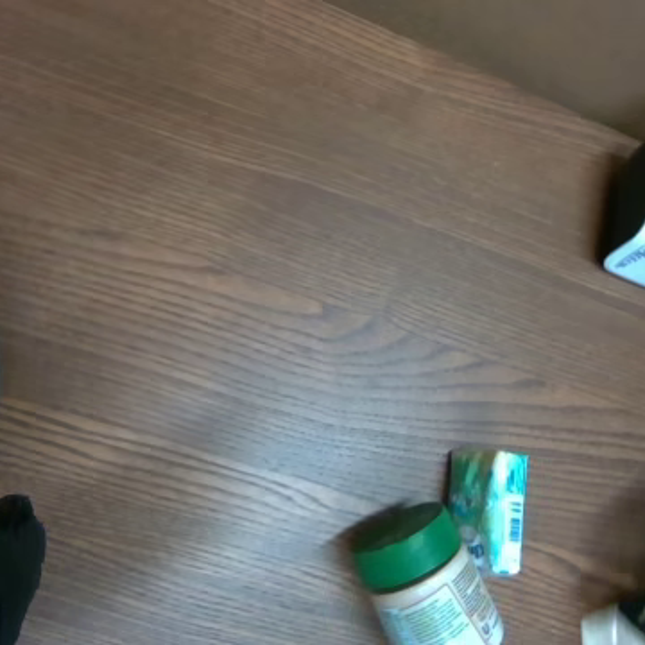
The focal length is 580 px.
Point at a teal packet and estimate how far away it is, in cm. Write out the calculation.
Pixel: (488, 472)
Edge pixels: (485, 571), (489, 450)
Size in the image = √((489 - 485)² + (571 - 450)²) = 121 px
Real size ≈ 7.5 cm
Depth = focal length · real size / size in the image = 580 · 7.5 / 121 = 36.0 cm
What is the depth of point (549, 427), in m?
0.449
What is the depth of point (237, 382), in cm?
39.5
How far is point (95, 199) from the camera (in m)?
0.398
